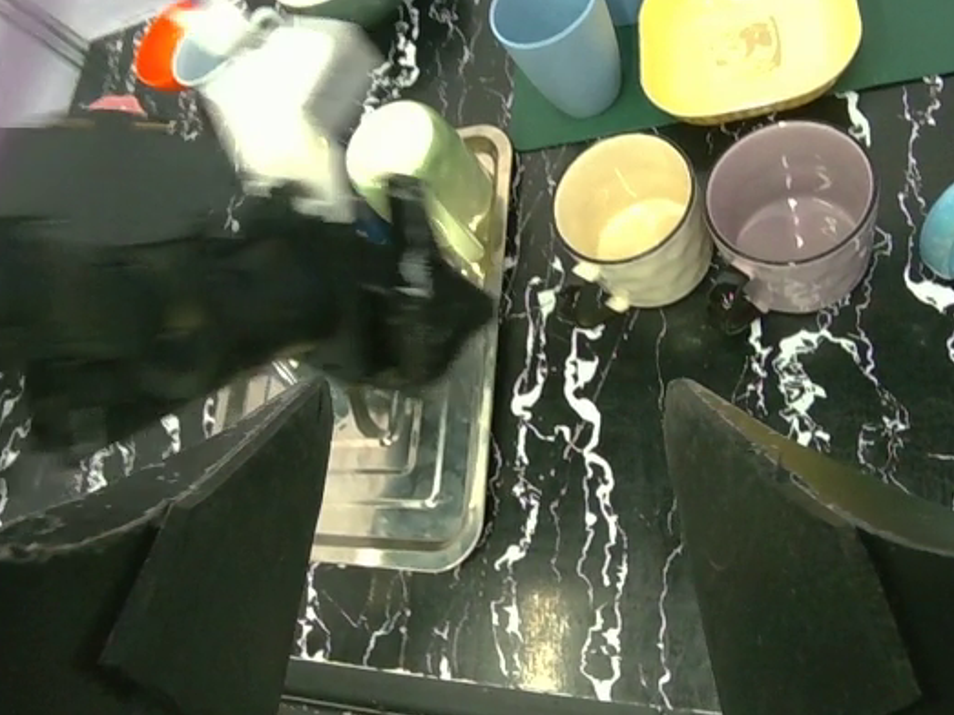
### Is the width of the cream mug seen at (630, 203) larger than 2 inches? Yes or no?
Yes.

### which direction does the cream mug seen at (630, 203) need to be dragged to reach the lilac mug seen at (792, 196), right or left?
right

